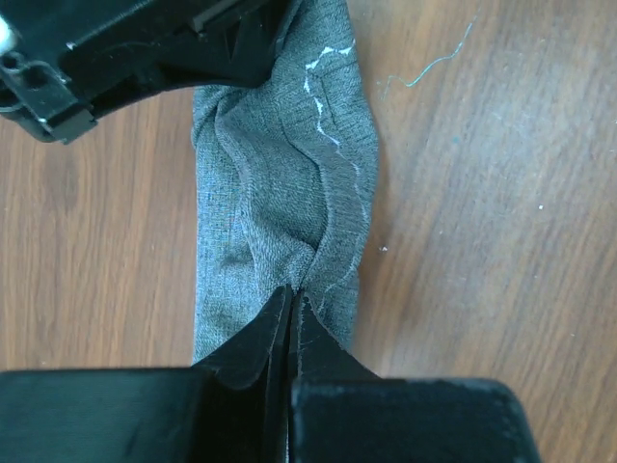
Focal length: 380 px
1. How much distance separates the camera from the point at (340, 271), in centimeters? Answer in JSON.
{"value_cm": 18}
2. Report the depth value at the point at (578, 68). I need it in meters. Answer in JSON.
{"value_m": 0.17}
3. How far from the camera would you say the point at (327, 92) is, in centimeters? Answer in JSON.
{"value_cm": 19}
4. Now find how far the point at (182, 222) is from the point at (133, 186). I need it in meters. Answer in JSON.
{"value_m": 0.04}
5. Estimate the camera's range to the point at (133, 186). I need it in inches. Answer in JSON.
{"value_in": 9}
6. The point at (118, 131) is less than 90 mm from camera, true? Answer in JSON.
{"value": false}
